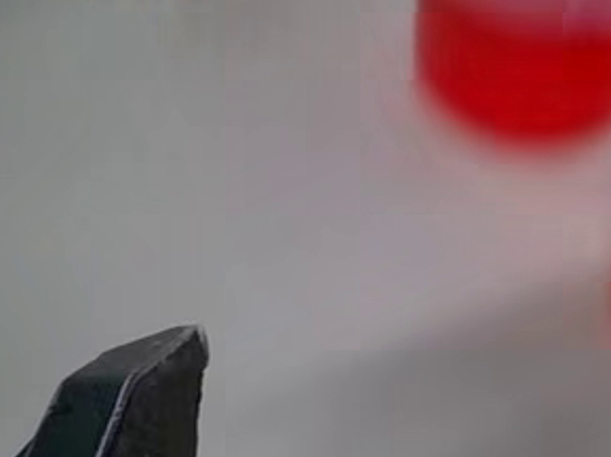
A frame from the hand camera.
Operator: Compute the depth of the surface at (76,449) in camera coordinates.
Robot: about 6.7 cm
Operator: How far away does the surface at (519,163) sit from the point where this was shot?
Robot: about 27.1 cm
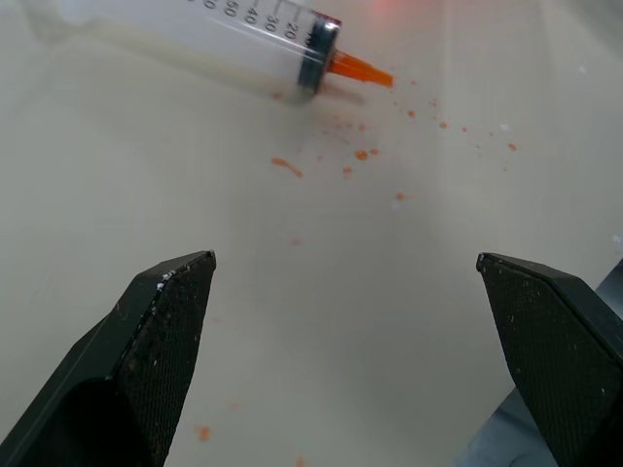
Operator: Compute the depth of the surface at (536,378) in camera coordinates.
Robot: about 7.6 cm
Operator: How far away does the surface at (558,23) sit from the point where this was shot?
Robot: about 26.8 cm
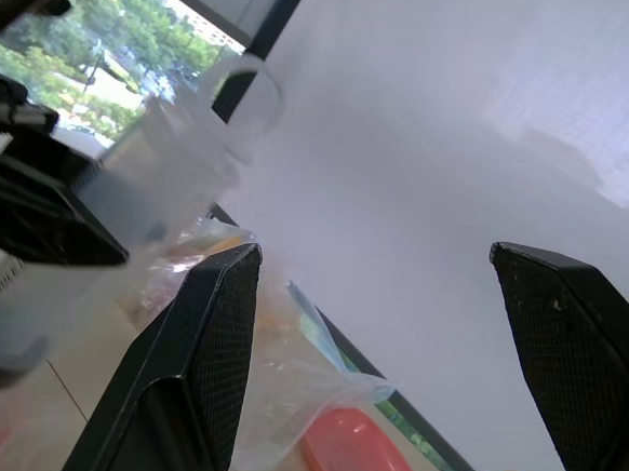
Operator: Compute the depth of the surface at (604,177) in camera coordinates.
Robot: about 59.6 cm
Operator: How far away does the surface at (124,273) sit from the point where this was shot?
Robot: about 17.3 cm
